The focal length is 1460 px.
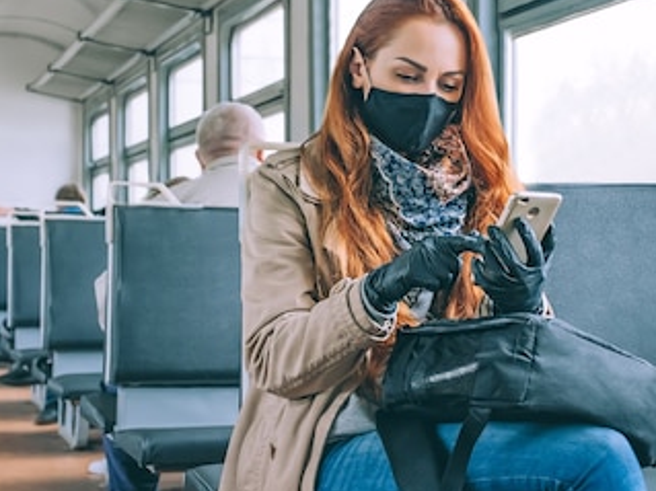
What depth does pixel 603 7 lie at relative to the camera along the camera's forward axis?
3.87 meters

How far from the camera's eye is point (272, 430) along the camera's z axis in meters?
2.18

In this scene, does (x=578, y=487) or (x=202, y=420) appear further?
(x=202, y=420)

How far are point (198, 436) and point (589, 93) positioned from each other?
144cm

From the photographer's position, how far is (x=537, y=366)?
1915 mm

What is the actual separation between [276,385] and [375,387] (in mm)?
145

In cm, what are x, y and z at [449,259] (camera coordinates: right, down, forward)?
(16, 2, 192)

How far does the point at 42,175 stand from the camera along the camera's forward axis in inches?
473

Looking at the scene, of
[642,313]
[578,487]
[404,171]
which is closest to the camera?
[578,487]

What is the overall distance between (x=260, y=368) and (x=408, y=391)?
0.80ft

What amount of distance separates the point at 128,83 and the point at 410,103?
335 inches

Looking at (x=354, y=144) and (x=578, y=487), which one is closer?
(x=578, y=487)

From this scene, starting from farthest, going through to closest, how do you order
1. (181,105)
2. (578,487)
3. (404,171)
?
(181,105)
(404,171)
(578,487)

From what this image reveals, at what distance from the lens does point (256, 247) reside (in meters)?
2.20

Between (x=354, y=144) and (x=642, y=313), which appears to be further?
(x=642, y=313)

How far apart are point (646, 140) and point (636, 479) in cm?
198

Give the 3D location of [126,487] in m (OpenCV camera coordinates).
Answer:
(-0.59, 0.70, 4.26)

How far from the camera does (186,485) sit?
3.08m

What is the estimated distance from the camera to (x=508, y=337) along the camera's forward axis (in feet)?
6.36

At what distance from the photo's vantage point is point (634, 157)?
3.84 m

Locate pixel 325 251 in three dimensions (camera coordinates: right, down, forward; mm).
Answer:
(-3, 9, 2194)

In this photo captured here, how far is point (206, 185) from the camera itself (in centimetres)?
440

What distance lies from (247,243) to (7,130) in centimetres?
1005
